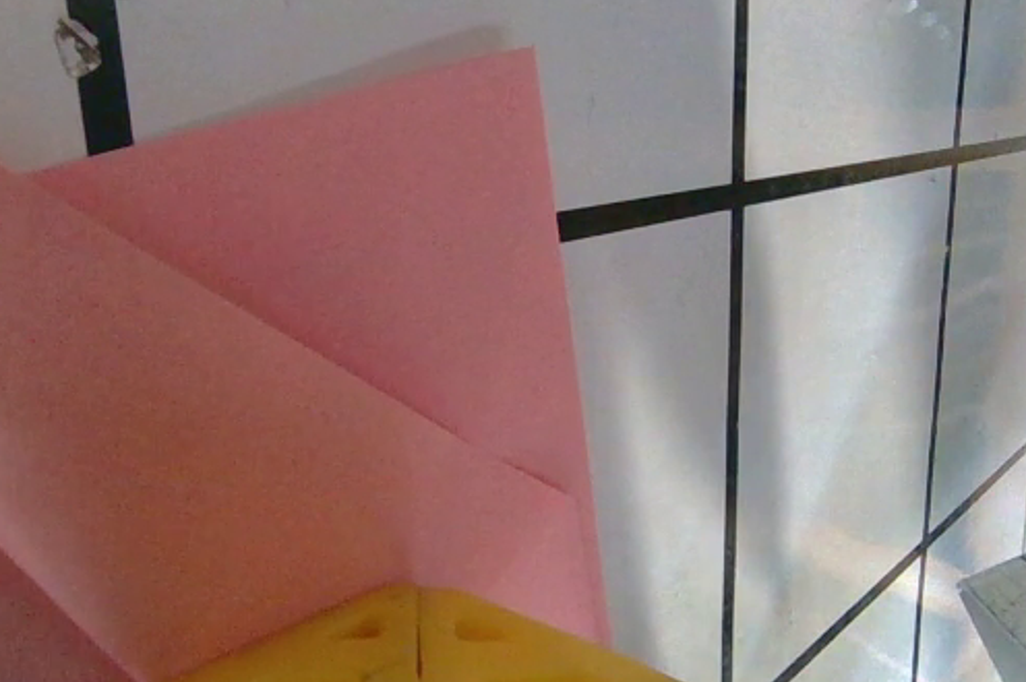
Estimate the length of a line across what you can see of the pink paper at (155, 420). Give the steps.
Physical size ≈ 2.9 cm
Edge pixels: (52, 596), (226, 302)
Size in the image = √((226 − 52)² + (596 − 302)²) = 342 px
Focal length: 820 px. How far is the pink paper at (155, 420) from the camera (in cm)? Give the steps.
Depth = focal length × physical size ÷ size in the image = 820 × 2.9 ÷ 342 = 7.0 cm
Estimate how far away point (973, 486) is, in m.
0.235
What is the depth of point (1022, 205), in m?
0.230
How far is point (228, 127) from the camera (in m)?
0.073
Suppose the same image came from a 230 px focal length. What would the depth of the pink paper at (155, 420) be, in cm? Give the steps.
Depth = focal length × physical size ÷ size in the image = 230 × 2.9 ÷ 342 = 2.0 cm
